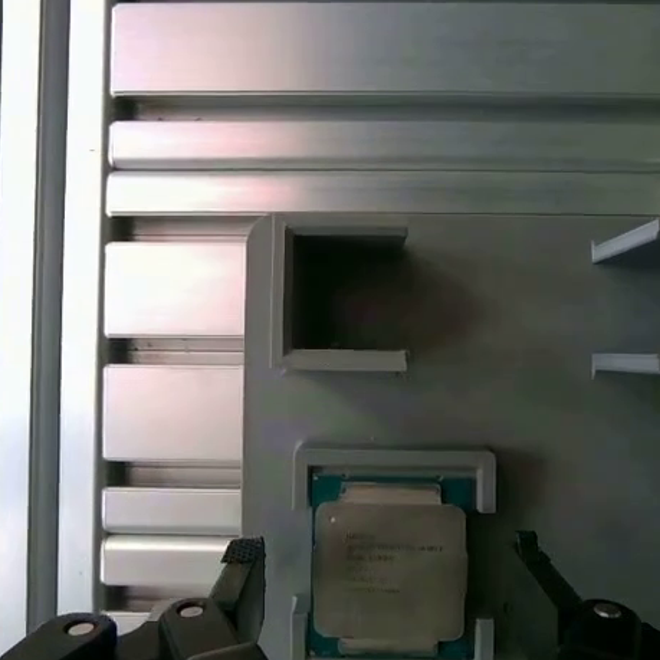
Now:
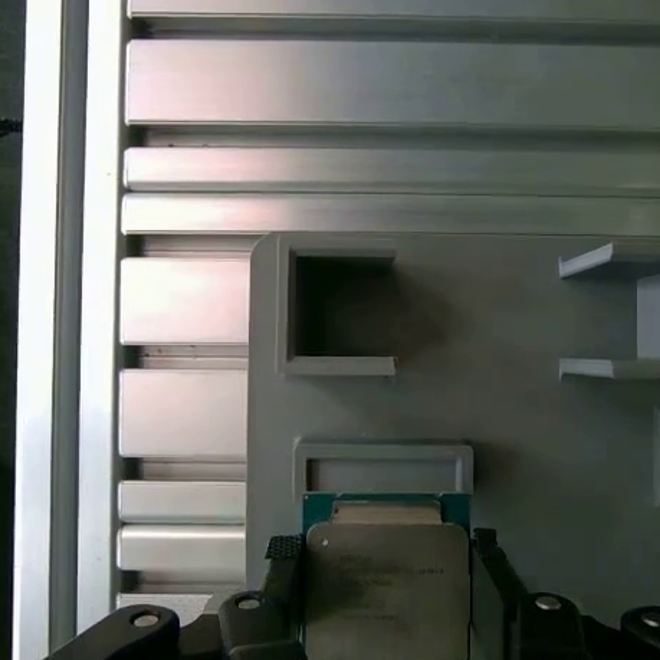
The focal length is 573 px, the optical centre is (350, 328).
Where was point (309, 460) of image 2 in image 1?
[311, 468]
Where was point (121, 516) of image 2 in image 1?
[105, 526]
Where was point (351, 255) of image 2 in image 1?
[357, 233]
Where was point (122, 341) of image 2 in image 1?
[107, 334]
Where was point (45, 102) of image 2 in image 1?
[23, 73]
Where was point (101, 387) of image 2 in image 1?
[83, 384]
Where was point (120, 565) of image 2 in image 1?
[103, 580]
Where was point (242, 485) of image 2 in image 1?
[238, 494]
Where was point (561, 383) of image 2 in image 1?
[594, 381]
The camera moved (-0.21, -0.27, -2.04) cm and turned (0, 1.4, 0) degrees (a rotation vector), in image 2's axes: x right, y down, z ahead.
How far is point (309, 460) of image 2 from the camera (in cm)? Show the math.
Same point in image 1: (311, 468)
Lens distortion: small
Corrected for the turn = (311, 468) rotated by (0, -1.4, 0) degrees = (297, 468)
Shift in x = 297 - 309 = -12 px
Pixels from centre = 297 - 350 = -53 px
Depth = (focal length · move right - pixels from centre · move ahead) / shift = (573 · (-0.21) - (-53) · (-2.04)) / (-12) = (-120.33 - 108.12) / (-12) = -228.45 / (-12) = 19.0 cm
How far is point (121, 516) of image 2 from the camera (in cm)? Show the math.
Same point in image 1: (105, 526)
Lens distortion: small
Corrected for the turn = (105, 526) rotated by (0, -1.4, 0) degrees = (88, 528)
Shift in x = 88 - 121 = -33 px
Pixels from centre = 88 - 350 = -262 px
Depth = (focal length · move right - pixels from centre · move ahead) / shift = (573 · (-0.21) - (-262) · (-2.04)) / (-33) = (-120.33 - 534.48) / (-33) = -654.81 / (-33) = 19.8 cm
